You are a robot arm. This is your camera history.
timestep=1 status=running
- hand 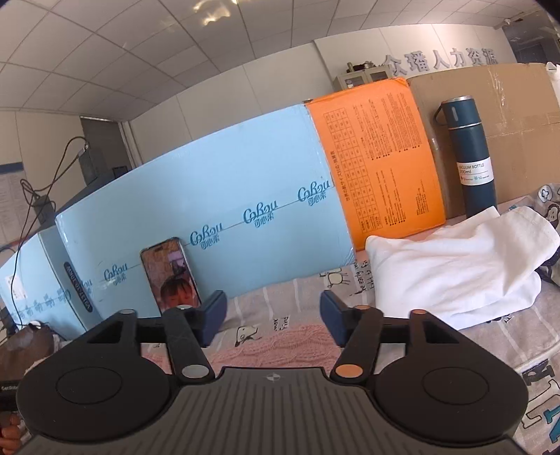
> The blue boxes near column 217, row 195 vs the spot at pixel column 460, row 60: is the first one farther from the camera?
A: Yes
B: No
B
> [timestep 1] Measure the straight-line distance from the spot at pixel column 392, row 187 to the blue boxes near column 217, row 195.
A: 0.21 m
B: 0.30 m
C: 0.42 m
B
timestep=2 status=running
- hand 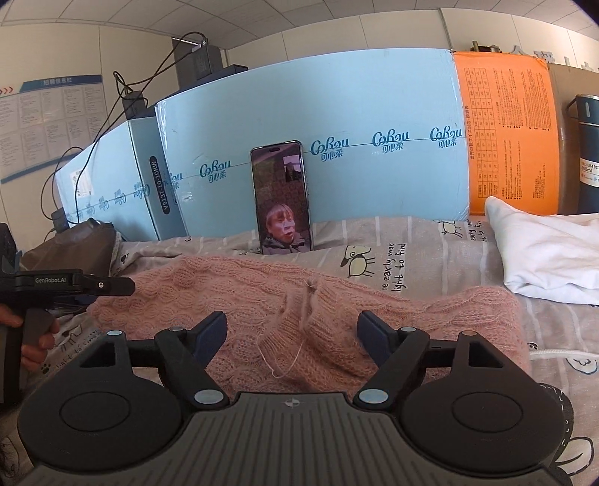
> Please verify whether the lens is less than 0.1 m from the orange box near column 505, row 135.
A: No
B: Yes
A
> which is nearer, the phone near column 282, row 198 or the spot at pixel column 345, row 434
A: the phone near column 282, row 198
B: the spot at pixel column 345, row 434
B
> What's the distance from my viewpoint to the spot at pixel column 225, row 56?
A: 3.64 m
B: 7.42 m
A
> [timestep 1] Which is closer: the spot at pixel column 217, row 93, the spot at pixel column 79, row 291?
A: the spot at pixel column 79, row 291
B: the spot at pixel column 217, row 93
A
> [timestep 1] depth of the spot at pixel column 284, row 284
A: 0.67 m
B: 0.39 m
B
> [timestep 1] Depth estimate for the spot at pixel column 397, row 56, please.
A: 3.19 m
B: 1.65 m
A
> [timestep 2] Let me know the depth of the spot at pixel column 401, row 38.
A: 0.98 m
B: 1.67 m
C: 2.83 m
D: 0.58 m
C
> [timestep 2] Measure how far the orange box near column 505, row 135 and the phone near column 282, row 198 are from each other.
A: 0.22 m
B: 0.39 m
B
